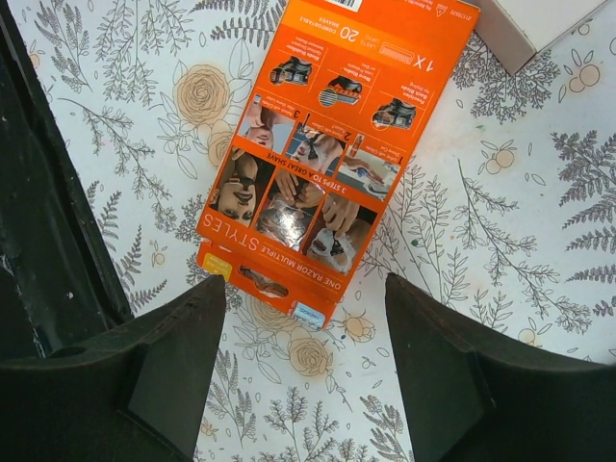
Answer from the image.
### The surface at [439, 306] or the surface at [61, 188], farther from camera?
The surface at [61, 188].

### Tell me the distance from the camera to the surface at [424, 304].
About 11.0 cm.

### What is the distance between the camera and the surface at [58, 301]?
About 29.2 cm.

### Could you estimate how far the surface at [163, 323] is from the camera?
About 9.4 cm.

### At what distance from the camera does the surface at [40, 190] appear?
About 28.6 cm.

